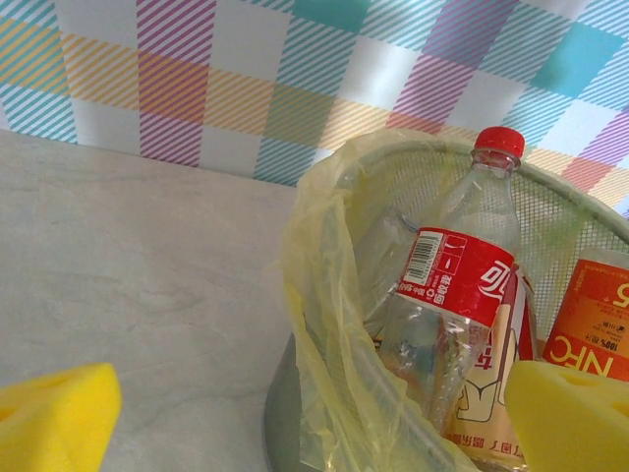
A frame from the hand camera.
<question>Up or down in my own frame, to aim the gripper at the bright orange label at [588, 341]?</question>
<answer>Down</answer>
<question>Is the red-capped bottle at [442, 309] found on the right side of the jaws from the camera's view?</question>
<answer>Yes</answer>
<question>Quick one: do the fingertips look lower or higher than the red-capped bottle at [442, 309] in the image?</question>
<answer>Lower</answer>
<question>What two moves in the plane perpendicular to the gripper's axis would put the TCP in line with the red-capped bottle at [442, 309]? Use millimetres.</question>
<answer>Right by 79 millimetres / down by 66 millimetres</answer>
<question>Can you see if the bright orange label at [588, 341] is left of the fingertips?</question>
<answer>No</answer>
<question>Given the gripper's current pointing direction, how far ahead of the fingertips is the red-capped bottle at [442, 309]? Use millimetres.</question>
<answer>118 millimetres</answer>
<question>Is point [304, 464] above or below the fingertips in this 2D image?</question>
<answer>Below</answer>
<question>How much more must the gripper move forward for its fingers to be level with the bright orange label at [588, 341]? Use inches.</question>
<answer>5 inches</answer>
